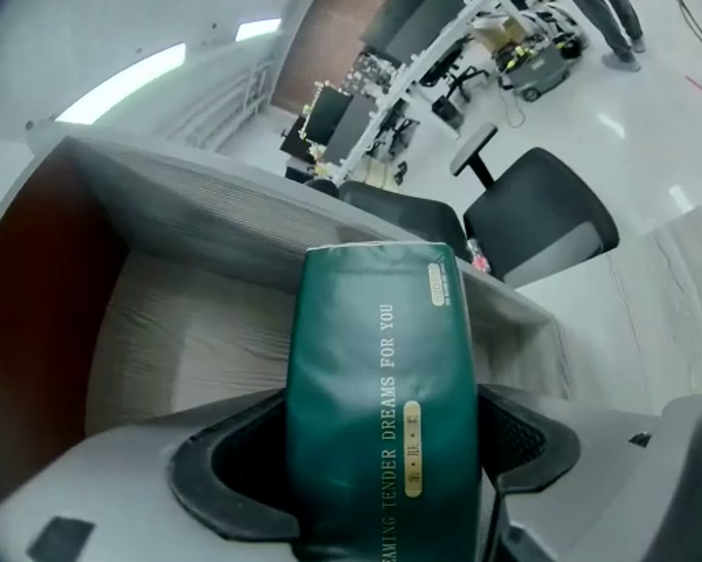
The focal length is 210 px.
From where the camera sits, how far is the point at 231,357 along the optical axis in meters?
0.170

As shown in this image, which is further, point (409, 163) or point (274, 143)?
point (274, 143)

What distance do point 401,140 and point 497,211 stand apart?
3.145 meters

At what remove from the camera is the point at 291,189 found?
103 mm

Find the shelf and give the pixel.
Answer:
[169, 337]

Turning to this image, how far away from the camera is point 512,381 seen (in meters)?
0.287

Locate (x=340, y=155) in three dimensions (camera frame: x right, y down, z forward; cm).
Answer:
(-14.4, -141.5, 216.1)

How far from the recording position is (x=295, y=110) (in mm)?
3739

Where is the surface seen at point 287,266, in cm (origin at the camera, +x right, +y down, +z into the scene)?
(-5.0, -1.1, 16.3)

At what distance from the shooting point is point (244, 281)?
194mm

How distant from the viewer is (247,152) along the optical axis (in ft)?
10.133

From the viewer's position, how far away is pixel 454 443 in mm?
54

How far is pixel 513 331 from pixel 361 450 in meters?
0.387

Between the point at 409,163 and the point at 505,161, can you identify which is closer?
the point at 505,161

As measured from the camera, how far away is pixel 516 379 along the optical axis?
0.281 meters

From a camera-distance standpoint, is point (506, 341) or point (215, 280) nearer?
point (215, 280)

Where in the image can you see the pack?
(377, 405)

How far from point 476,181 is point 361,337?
6.169 ft

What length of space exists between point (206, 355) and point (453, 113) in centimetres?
270.0
